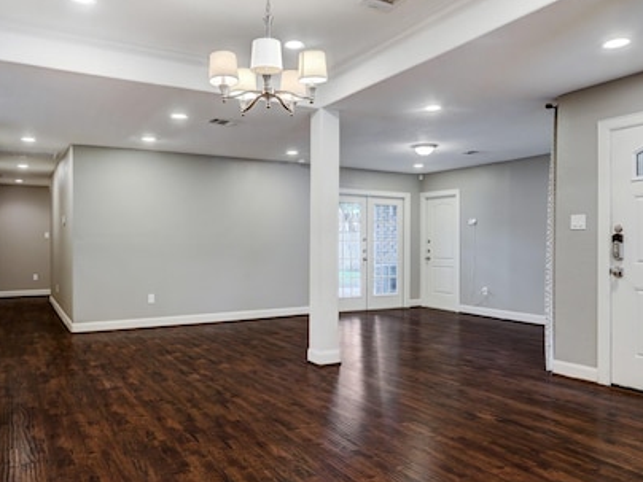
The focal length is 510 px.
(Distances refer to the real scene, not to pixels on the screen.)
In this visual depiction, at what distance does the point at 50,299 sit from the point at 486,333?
27.7 ft

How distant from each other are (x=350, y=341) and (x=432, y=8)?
386 centimetres

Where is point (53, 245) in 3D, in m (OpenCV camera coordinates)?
(-5.11, 0.09, 9.58)

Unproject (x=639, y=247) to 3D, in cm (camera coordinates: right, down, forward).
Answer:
(246, 5, 410)

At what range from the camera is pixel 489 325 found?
7448mm

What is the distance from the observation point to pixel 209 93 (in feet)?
14.5

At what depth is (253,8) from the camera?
3.42 m

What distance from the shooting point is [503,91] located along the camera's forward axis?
446cm

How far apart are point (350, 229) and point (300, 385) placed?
489 cm

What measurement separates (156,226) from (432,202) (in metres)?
4.92

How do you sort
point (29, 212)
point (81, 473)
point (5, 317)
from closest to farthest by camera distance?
point (81, 473) < point (5, 317) < point (29, 212)

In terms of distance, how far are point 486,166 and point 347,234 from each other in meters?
2.50

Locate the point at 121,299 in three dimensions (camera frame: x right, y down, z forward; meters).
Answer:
(-2.72, 0.80, 6.85)

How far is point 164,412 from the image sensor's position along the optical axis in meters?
3.52

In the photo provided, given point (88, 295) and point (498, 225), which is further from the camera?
point (498, 225)

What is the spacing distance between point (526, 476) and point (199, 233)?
18.9ft

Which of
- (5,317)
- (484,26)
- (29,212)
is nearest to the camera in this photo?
(484,26)

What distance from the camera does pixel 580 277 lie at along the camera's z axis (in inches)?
176

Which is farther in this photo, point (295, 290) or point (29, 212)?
point (29, 212)

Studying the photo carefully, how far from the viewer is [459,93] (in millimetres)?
4488

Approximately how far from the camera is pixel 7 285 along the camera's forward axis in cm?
1080

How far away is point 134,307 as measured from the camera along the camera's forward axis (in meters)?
6.94

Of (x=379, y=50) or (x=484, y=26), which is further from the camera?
(x=379, y=50)
